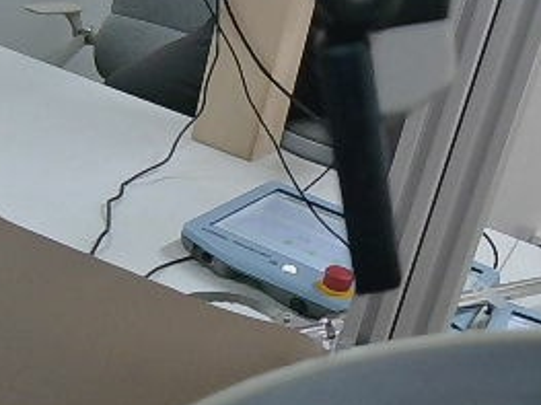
Could you estimate how far the spot at pixel (23, 276) is from the camera? Roughly is fine.
642 millimeters

Could you estimate how far the spot at pixel (214, 309) is from the camera? Roughly is fine.
655 millimeters

Could you estimate how far the spot at pixel (145, 329) is from the camera? Roughly is fine.
614 millimeters

Could you estimate how far the spot at pixel (336, 68) is from the camera? Roughly is fine.
150 millimeters

Could you estimate how far the spot at pixel (282, 292) is from the camera? Roughly is fine.
903 millimeters

